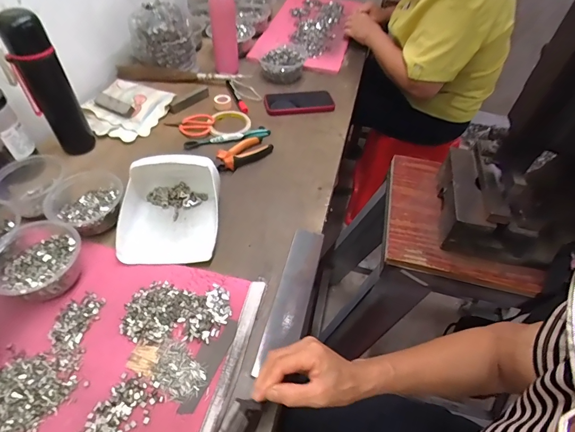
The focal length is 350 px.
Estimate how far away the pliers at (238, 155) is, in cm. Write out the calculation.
Opposite edges: (217, 168), (272, 145)
Real size across the view ≈ 12.2 cm
Apparent size = √((272 - 217)² + (168 - 145)²) = 60 px
Distance = focal length × real size / apparent size = 350 × 12.2 / 60 = 71.2 cm
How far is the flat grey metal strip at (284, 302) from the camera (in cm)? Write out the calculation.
Opposite edges: (303, 229), (257, 377)
Real size across the view ≈ 22.8 cm
Apparent size = √((303 - 257)² + (377 - 229)²) = 155 px
Distance = focal length × real size / apparent size = 350 × 22.8 / 155 = 51.5 cm
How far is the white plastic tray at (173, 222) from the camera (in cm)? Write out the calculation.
Opposite edges: (168, 154), (168, 264)
Real size across the view ≈ 17.9 cm
Apparent size = 264 - 154 = 110 px
Distance = focal length × real size / apparent size = 350 × 17.9 / 110 = 57.0 cm
